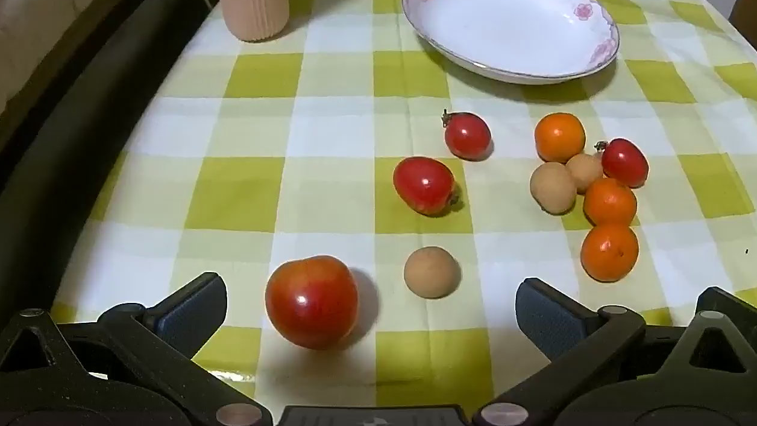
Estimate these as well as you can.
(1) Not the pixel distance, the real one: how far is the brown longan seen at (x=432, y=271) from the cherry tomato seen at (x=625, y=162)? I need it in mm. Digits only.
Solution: 151
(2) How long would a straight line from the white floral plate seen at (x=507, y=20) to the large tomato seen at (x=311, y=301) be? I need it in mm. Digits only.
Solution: 310
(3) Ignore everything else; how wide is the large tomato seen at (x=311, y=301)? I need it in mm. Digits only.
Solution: 41
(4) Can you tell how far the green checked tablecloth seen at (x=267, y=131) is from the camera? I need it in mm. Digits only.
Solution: 298
